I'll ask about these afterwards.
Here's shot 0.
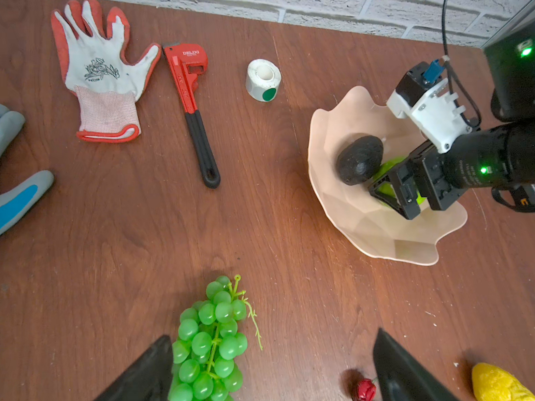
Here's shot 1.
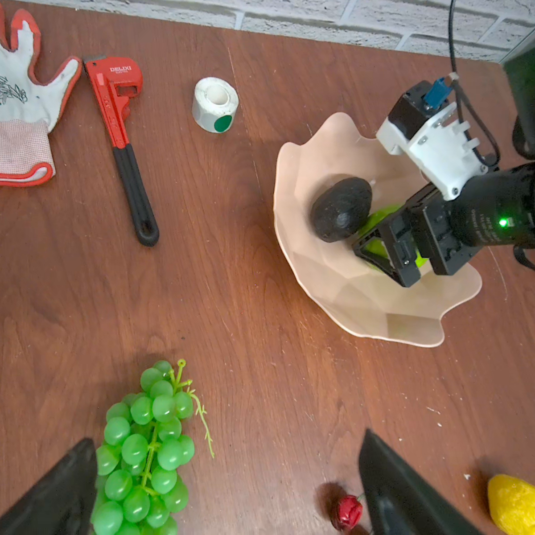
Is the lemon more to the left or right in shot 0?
right
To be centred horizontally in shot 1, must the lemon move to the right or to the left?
left
